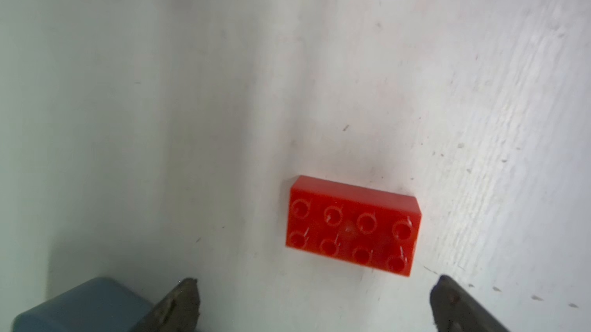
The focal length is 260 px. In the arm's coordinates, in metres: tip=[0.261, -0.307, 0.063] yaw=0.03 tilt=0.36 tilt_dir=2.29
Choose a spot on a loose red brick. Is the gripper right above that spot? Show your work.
Loose red brick: at (353, 225)
Where the gripper would land: (335, 236)
Offset right in the picture ≈ 0.008 m
Offset up in the picture ≈ 0.006 m
Picture right, in the arm's axes = (cos(yaw), sin(yaw)) = (cos(0.03), sin(0.03)) = (1.000, 0.030)
Picture up, in the arm's axes = (-sin(yaw), cos(yaw)) = (-0.030, 1.000)
Move = offset right × picture right + offset up × picture up = 0.008 × (1.000, 0.030) + 0.006 × (-0.030, 1.000) = (0.008, 0.006) m
New position = tip + move = (0.261, -0.307) + (0.008, 0.006) = (0.269, -0.301) m
Distance to move = √(0.008² + 0.006²) = 0.010 m
Lined up (within 0.02 m)? 0.010 < 0.02, so yes
